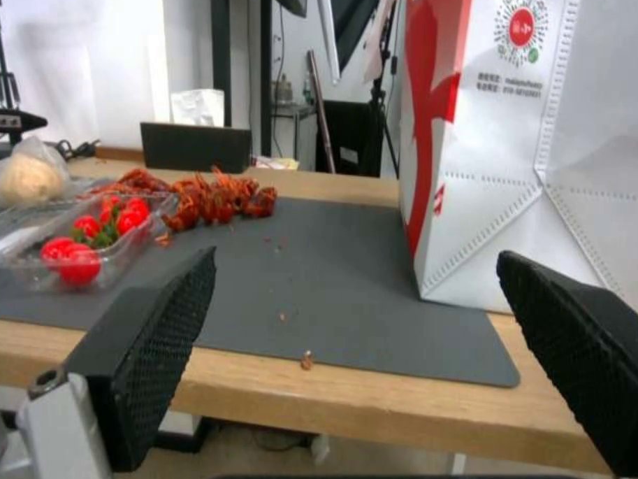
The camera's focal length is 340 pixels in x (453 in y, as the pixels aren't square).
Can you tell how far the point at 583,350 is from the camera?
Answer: 8.0 centimetres
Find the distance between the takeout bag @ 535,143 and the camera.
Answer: 28.9 centimetres
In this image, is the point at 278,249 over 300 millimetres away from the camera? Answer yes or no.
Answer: yes
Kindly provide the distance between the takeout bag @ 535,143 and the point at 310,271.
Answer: 23.8 centimetres
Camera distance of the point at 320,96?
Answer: 269.2 centimetres
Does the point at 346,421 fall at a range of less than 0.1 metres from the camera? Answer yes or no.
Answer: no
